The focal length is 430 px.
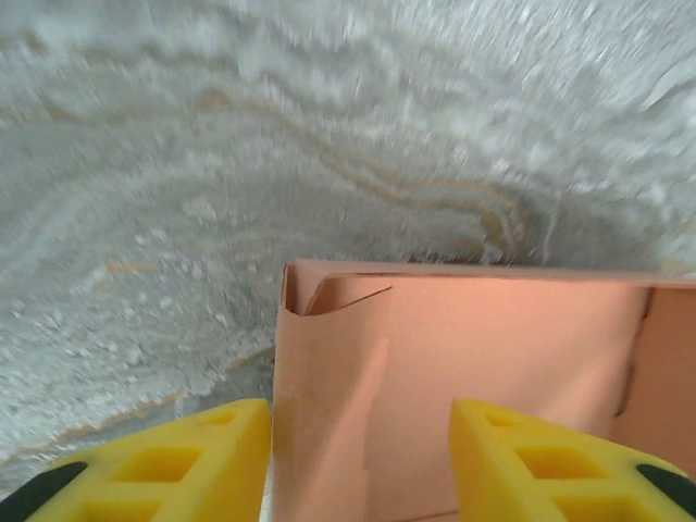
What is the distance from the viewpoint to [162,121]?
132 millimetres

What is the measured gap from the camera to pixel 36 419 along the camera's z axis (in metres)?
0.150

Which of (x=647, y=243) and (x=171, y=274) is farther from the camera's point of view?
(x=647, y=243)

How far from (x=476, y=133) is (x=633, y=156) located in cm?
6.2

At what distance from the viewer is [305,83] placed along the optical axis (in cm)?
13.5

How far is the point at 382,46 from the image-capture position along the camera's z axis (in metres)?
0.135

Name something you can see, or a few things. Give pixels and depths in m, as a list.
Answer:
- paper box [489, 359]: 0.161 m

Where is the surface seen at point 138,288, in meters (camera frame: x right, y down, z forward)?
(-0.072, 0.009, 0.143)

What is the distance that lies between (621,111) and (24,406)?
235 mm

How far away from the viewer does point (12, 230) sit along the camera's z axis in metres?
0.133

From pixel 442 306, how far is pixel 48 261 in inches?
5.21

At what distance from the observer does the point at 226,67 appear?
13.0 centimetres

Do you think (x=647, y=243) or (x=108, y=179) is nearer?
(x=108, y=179)

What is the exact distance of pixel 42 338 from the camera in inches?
5.63

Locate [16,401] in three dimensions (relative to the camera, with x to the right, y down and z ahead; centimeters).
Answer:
(-11.7, 4.9, 14.7)

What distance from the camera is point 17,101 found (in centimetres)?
12.5
